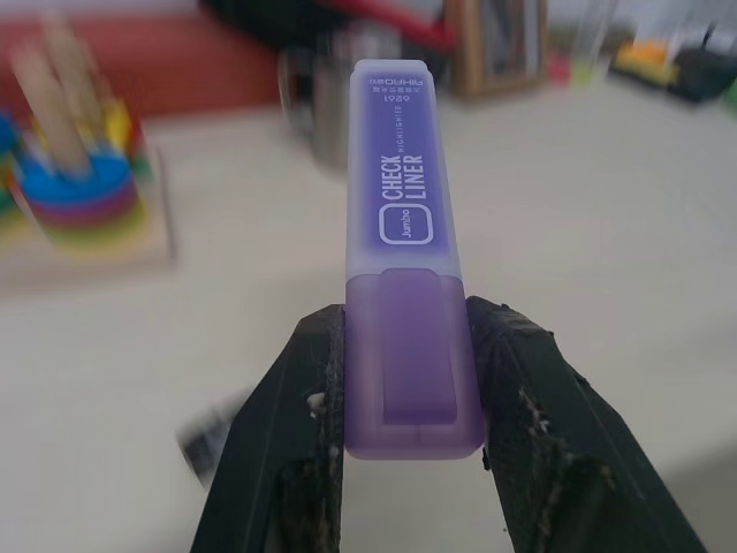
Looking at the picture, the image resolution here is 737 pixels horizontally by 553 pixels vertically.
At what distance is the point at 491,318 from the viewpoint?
9.0 cm

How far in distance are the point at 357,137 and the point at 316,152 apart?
0.694ft

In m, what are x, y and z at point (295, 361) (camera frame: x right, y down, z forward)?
(-0.012, 0.014, 0.077)

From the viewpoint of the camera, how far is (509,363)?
7.5 cm

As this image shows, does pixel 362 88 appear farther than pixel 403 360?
Yes

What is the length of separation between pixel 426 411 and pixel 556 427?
0.087ft

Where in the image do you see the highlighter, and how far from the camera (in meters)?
(410, 229), 0.114 meters

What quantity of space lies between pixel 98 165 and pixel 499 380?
242mm

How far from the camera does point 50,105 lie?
20.5 cm

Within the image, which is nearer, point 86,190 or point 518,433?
point 518,433

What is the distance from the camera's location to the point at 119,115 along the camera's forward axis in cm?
29.2

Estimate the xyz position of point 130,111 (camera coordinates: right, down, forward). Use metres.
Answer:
(-0.180, -0.127, 0.340)

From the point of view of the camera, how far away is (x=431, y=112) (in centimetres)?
14.2

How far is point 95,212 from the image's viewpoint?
0.750 ft

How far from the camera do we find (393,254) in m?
0.109

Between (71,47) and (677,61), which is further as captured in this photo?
(677,61)

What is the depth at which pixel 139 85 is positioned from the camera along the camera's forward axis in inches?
13.09

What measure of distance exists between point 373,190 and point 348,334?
45 mm
